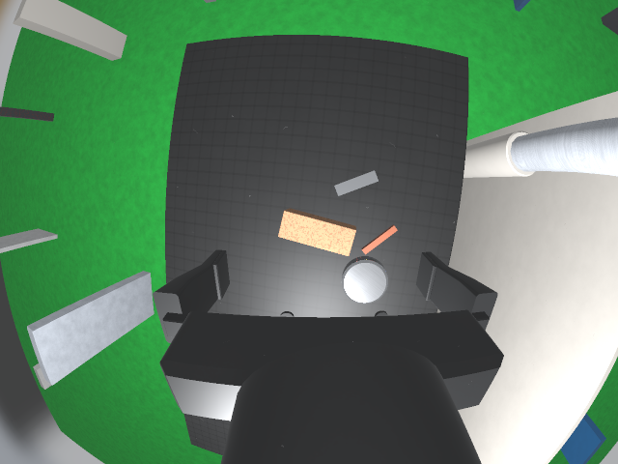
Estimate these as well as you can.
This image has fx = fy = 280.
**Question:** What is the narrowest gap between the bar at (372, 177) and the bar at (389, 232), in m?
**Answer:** 0.084 m

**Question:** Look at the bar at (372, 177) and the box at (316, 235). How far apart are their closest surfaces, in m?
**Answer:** 0.045 m

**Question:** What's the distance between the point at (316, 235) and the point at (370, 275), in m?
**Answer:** 0.121 m

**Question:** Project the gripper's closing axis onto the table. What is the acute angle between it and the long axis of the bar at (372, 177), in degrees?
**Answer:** 22°

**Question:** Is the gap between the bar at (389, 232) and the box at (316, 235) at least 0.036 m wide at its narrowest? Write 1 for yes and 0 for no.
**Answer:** 0

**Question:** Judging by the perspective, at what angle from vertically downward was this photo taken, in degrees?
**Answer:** 13°

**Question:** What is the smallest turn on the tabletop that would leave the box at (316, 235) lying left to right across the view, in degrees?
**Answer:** 14°

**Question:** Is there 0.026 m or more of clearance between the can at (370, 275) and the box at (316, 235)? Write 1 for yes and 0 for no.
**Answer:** 0

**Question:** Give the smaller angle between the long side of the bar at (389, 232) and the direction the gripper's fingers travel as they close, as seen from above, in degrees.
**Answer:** 40°

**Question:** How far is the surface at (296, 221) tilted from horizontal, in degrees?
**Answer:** 0°

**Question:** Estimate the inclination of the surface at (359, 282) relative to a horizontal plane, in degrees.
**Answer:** 0°

